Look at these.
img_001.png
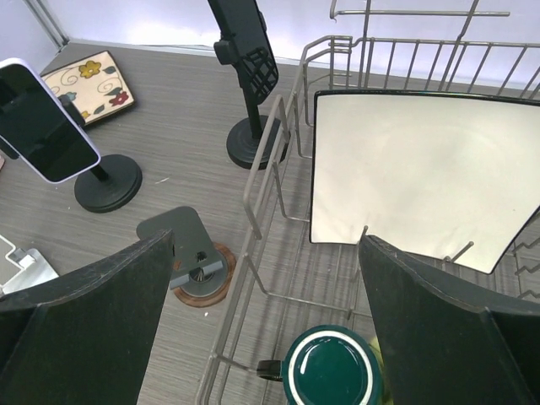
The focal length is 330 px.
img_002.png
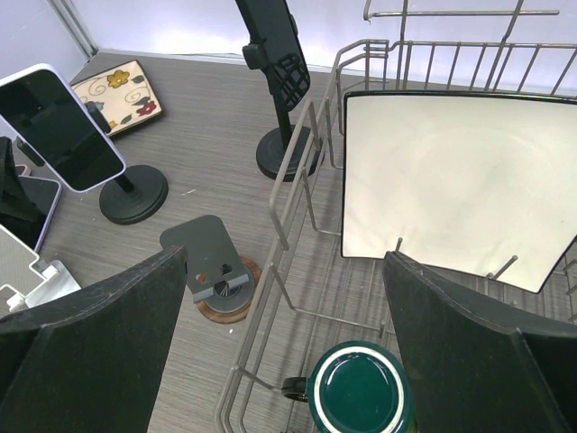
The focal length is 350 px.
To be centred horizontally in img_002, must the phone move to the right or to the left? right
